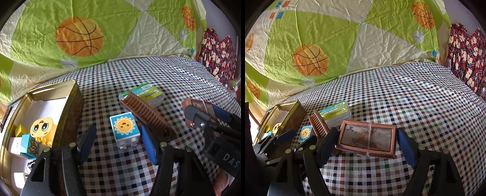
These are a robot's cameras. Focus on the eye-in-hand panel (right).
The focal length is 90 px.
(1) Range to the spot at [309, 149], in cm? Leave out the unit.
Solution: 6.4
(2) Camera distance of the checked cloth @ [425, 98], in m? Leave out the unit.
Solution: 0.196
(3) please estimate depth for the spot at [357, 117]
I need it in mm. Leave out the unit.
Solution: 197
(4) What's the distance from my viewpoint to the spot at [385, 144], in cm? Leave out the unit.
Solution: 9.6
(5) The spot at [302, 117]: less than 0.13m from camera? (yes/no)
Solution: No.
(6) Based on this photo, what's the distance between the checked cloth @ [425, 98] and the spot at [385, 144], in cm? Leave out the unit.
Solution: 17.2
